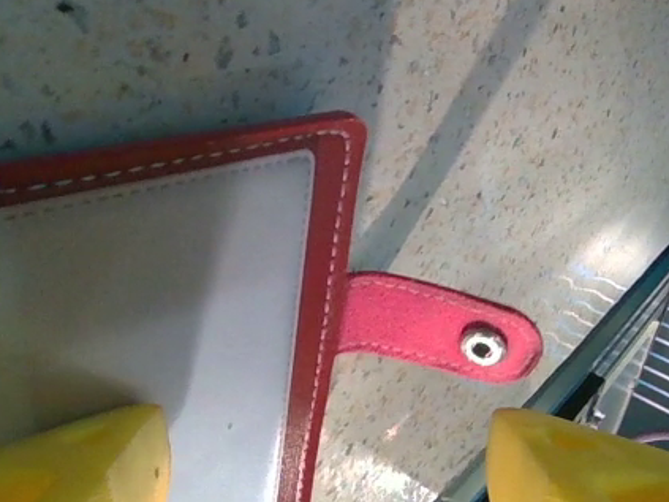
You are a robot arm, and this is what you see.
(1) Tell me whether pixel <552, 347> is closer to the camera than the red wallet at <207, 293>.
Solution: No.
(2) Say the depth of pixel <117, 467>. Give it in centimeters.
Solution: 7.4 centimeters.
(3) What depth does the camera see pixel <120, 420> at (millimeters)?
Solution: 83 millimeters.
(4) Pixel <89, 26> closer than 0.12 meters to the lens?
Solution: Yes.
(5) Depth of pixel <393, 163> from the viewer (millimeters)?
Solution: 135 millimeters.
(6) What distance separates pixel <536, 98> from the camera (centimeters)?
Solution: 18.0 centimeters.
